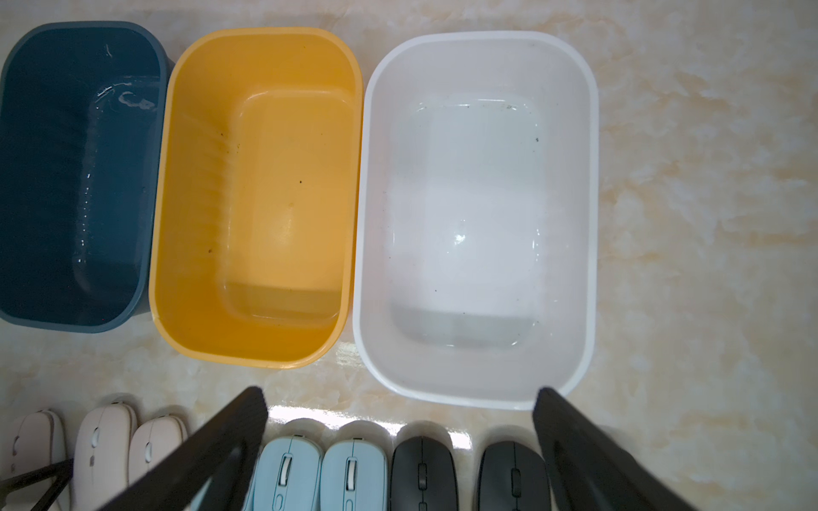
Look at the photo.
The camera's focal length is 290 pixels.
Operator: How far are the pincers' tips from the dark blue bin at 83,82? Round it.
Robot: 44 centimetres
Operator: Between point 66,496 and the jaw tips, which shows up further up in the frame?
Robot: the jaw tips
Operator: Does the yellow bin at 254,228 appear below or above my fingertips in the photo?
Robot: above
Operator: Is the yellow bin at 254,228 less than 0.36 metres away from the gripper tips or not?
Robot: yes
